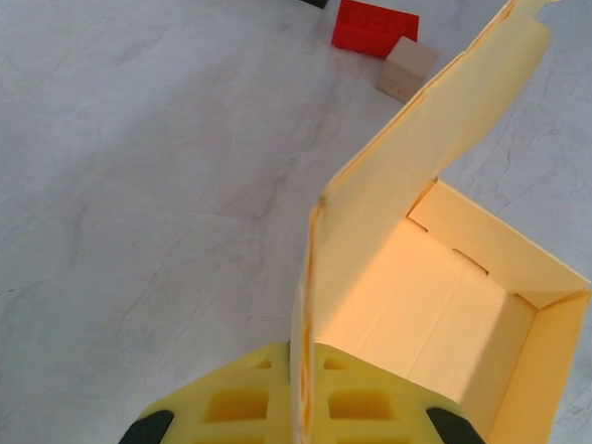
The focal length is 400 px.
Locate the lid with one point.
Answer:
[422,166]

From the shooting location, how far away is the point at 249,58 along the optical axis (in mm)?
303

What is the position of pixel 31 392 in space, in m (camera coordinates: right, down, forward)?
(-0.135, 0.087, 0.200)

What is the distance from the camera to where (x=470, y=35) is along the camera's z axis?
341 mm

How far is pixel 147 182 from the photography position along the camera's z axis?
0.830ft

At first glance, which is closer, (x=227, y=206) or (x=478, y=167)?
(x=227, y=206)

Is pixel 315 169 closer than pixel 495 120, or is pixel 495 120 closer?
pixel 315 169

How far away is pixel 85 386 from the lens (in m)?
0.204

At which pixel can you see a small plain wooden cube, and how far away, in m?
[407,67], 0.276 m

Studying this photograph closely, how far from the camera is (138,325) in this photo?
0.717ft

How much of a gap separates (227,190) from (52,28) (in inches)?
7.56

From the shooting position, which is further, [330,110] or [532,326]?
[330,110]

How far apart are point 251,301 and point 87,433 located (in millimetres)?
104

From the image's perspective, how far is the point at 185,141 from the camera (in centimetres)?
26.8

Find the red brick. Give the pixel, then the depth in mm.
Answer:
[375, 27], 302 mm

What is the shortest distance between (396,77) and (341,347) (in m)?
0.194

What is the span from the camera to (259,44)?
1.017 feet

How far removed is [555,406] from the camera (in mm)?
186

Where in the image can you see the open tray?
[452, 307]

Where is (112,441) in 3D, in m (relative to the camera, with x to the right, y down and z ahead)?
(-0.091, 0.109, 0.196)

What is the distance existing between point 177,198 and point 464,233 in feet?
0.584
